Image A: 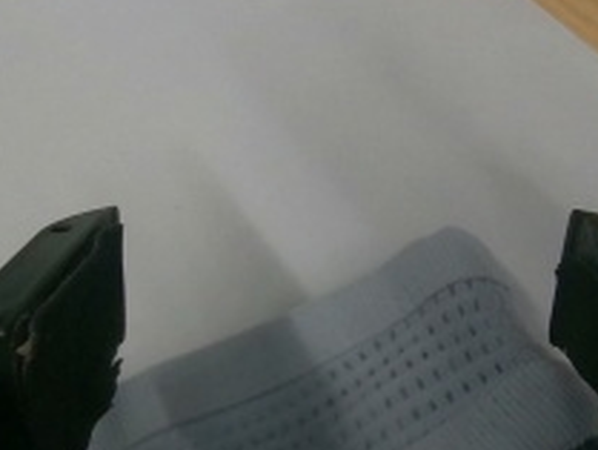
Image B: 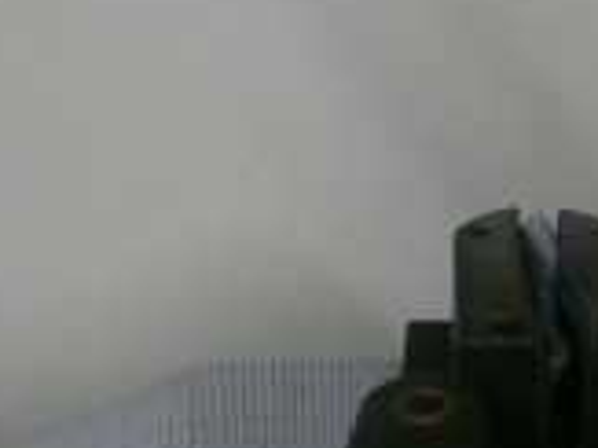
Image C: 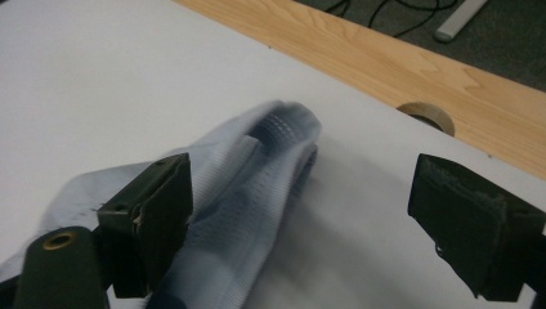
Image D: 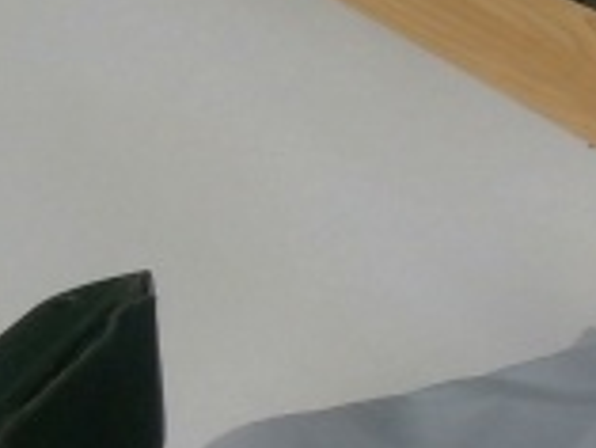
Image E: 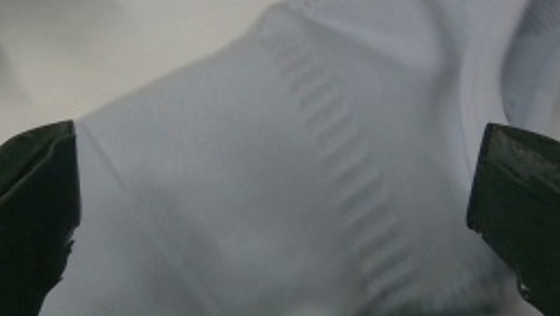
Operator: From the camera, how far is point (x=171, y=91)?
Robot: 16.4 cm
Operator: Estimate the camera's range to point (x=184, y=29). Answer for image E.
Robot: 29.9 cm
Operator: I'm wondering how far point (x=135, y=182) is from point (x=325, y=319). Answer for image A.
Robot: 7.9 cm
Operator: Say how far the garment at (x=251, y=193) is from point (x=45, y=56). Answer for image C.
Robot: 31.7 cm
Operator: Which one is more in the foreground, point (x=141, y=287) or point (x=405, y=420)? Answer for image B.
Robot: point (x=405, y=420)
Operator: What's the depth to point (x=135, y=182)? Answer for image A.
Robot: 16.0 cm
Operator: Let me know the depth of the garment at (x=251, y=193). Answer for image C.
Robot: 17.1 cm
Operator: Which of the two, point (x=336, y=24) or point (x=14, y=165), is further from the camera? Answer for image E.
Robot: point (x=336, y=24)
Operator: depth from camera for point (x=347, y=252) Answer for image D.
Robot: 30.1 cm
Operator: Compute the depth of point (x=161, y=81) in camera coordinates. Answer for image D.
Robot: 40.4 cm
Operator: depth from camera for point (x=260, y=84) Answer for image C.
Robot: 25.1 cm
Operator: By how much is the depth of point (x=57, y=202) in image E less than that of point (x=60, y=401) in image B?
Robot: 9.1 cm
